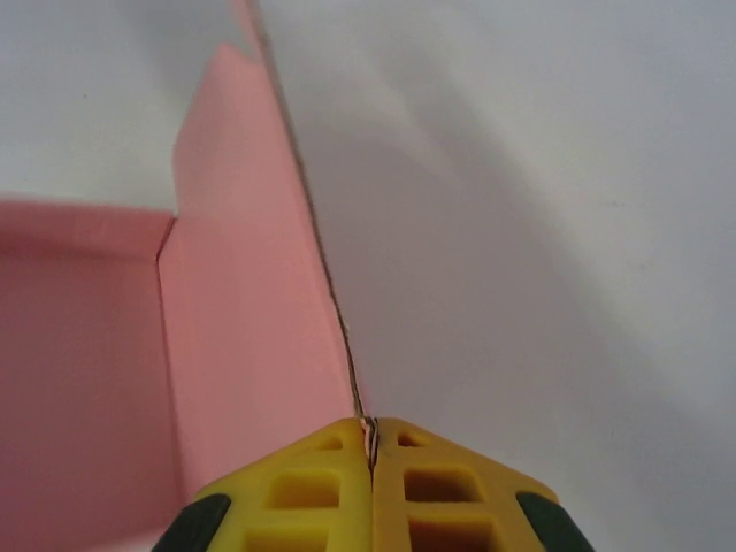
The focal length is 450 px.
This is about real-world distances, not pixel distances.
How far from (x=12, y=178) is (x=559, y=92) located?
349 millimetres

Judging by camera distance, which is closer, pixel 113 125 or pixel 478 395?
pixel 478 395

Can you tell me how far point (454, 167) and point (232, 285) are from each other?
15.4cm

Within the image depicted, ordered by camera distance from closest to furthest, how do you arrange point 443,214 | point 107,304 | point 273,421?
point 273,421, point 107,304, point 443,214

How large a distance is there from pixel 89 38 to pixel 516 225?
0.323 metres

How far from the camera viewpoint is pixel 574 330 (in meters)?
0.230

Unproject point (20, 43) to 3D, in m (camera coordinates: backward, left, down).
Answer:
(-0.317, 0.249, -0.165)

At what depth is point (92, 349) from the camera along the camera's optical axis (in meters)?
0.211

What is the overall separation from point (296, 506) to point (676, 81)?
13.42 inches

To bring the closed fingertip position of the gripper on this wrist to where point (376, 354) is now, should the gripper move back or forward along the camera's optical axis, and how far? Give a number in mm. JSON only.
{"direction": "forward", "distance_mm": 136}

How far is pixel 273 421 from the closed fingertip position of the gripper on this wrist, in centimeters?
7.3

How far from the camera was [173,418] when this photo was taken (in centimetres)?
21.8

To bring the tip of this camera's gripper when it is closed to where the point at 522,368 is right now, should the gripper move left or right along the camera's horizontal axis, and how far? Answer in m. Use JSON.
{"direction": "right", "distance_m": 0.075}

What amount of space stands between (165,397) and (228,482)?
0.570 feet

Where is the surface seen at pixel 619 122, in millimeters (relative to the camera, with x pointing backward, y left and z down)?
(-276, -155, -95)

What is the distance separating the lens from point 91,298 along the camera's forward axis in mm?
220

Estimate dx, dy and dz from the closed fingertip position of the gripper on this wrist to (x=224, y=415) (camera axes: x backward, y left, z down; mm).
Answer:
(-90, 61, 22)

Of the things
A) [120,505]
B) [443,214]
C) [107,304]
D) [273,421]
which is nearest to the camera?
[273,421]

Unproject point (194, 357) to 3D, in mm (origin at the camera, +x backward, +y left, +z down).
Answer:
(-206, 81, 38)

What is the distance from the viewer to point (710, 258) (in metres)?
0.242

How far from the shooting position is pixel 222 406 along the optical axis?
0.606ft

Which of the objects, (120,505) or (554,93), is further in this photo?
(554,93)

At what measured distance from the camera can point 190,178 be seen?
0.708 feet

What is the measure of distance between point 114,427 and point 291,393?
111 millimetres

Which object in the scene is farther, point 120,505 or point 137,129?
point 137,129

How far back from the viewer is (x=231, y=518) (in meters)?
0.060

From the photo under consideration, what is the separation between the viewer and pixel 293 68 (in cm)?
30.1
